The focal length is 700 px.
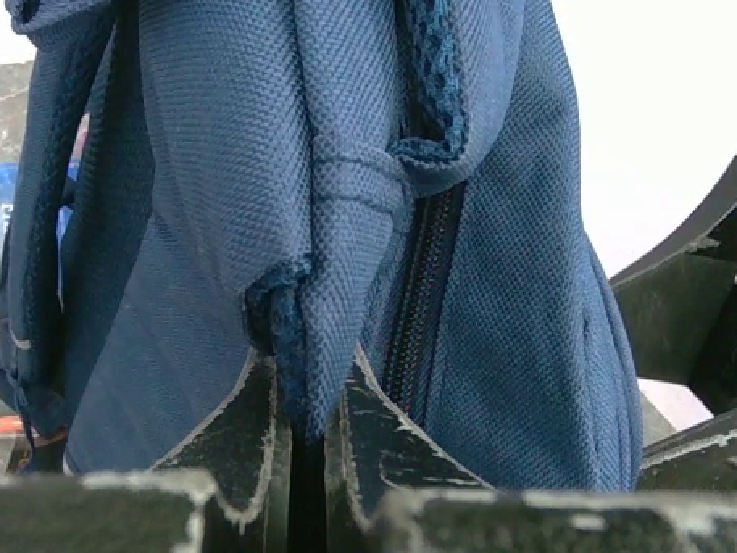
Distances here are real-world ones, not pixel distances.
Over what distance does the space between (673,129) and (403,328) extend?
61.0 centimetres

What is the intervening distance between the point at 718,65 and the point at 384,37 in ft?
2.00

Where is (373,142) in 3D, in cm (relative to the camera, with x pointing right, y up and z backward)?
(0.1, 2.1, -10.9)

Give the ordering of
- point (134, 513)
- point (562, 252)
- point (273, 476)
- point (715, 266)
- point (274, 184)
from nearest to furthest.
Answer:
point (134, 513) < point (273, 476) < point (274, 184) < point (562, 252) < point (715, 266)

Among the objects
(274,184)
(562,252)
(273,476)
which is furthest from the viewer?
(562,252)

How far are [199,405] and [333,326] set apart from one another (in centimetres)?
4.3

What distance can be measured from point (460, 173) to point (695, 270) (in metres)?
0.21

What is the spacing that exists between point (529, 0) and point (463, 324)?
0.07 metres

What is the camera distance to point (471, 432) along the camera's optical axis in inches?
5.78

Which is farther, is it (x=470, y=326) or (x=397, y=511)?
(x=470, y=326)

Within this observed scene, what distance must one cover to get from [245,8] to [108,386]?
0.303 feet

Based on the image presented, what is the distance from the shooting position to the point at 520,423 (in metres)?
0.14

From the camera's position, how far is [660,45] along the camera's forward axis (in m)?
0.65

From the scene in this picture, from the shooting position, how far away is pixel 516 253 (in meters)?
0.14

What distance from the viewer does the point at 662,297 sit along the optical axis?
29.1cm

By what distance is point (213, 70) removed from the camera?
4.16 inches

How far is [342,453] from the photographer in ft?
0.28

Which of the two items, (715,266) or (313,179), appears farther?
(715,266)

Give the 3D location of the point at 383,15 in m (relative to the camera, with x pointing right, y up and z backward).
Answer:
(0.002, 0.042, -0.112)

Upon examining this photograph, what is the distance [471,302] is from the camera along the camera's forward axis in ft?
0.47

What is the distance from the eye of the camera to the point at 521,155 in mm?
139

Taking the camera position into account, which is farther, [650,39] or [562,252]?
[650,39]

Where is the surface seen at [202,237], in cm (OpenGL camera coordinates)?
(-2.7, 0.6, -11.3)
